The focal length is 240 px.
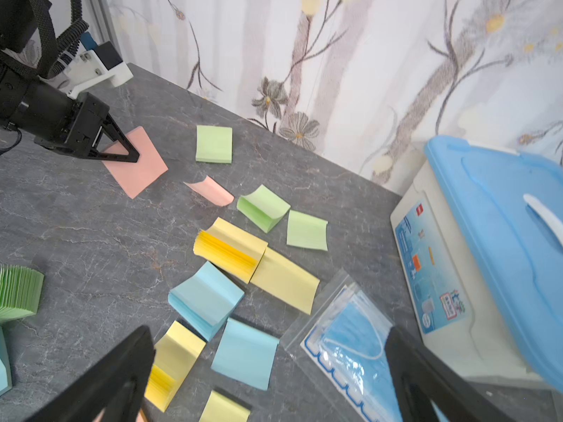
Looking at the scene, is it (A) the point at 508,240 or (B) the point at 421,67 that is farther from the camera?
(B) the point at 421,67

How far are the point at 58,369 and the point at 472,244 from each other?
0.532m

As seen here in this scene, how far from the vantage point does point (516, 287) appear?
0.278 m

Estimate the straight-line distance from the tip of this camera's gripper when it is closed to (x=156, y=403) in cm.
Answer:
26.6

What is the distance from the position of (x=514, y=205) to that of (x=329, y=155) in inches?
13.51

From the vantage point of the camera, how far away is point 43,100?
24.5cm

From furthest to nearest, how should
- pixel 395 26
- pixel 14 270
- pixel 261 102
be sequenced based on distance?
pixel 261 102 → pixel 395 26 → pixel 14 270

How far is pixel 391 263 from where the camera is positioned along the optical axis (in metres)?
0.488

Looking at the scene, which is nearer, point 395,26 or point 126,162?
point 126,162

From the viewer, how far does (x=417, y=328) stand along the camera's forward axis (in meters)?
0.416

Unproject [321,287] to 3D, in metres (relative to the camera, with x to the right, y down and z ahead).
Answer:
(0.070, 0.124, 0.427)

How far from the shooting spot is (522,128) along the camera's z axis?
434 millimetres

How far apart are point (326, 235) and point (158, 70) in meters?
0.633

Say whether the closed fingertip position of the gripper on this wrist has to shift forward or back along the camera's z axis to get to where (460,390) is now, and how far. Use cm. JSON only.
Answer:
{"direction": "back", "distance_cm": 2.7}

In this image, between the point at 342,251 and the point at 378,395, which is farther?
the point at 342,251

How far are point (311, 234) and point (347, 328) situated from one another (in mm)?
169

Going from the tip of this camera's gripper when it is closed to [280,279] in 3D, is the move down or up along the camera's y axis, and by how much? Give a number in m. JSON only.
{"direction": "down", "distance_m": 0.061}

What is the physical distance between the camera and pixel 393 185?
0.579 m

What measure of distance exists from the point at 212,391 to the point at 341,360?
0.602ft

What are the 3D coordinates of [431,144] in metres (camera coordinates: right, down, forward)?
(0.259, -0.109, 0.426)

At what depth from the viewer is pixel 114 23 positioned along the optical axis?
614 millimetres

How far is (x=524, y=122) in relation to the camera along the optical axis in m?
0.428

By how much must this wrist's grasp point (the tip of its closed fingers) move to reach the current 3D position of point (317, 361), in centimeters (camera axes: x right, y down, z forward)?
(5.6, 15.2, 25.3)

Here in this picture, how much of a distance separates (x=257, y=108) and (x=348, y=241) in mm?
375

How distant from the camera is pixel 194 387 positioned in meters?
0.303

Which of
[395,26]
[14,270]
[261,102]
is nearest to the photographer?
[14,270]

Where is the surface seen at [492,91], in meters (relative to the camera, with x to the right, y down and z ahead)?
(0.358, -0.189, 0.420)
